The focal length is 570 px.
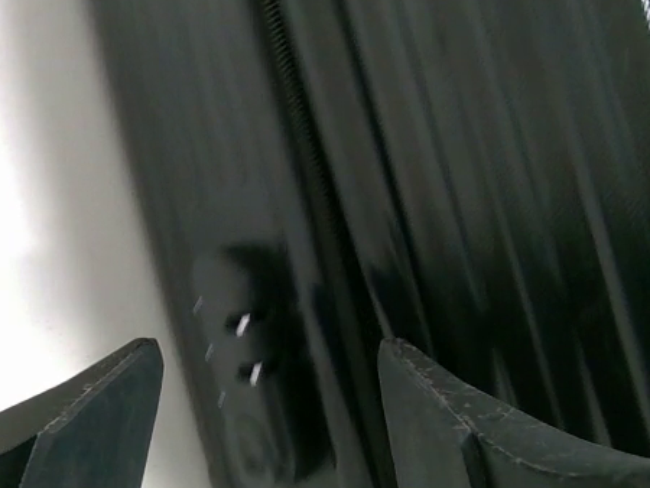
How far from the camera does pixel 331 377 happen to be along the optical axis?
0.522 feet

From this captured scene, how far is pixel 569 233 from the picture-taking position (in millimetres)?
130

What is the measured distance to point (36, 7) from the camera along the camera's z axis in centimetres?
23.3

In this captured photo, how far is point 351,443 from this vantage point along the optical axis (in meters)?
0.156

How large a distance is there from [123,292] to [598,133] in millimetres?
181

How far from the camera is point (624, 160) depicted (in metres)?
0.123

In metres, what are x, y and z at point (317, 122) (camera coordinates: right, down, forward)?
(-0.002, -0.033, 0.159)

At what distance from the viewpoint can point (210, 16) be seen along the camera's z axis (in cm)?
17.7

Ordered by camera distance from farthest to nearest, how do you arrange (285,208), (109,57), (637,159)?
(109,57) → (285,208) → (637,159)

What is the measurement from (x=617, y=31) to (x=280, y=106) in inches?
3.28

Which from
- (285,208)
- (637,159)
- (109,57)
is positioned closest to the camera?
(637,159)

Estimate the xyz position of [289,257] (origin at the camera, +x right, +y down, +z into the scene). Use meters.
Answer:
(-0.011, 0.004, 0.165)

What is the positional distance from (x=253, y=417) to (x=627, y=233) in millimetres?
117

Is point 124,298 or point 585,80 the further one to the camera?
point 124,298

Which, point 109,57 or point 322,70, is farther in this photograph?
point 109,57

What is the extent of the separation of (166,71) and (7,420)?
5.63 inches

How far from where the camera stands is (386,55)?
0.149m

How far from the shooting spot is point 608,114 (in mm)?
124

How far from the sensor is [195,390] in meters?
0.217

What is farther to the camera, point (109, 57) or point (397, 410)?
point (109, 57)

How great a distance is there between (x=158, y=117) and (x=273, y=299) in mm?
85

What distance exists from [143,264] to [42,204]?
0.155 ft

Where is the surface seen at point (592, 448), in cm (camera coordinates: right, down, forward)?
(3.7, 2.8, 7.7)
